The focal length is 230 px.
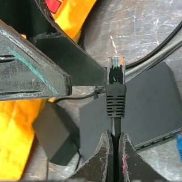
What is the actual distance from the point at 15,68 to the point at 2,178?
0.35 meters

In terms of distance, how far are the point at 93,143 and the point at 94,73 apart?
150mm

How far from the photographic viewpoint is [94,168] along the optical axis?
87 mm

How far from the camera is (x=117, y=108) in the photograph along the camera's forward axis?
14.1 centimetres

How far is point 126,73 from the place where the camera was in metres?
0.36

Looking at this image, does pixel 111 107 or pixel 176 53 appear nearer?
pixel 111 107

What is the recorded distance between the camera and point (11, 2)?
209 millimetres

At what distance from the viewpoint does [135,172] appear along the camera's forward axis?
3.16 inches

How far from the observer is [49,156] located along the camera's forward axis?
35.3 cm

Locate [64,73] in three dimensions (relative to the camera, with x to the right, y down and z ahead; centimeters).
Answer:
(-1.4, -0.9, 13.0)

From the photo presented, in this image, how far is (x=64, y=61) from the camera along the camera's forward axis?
0.21 metres

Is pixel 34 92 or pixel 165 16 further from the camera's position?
pixel 165 16

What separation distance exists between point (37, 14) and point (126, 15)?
263 mm

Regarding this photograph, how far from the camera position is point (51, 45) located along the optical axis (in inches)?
8.23

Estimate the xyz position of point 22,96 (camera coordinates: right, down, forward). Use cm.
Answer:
(-3.9, 0.3, 13.7)
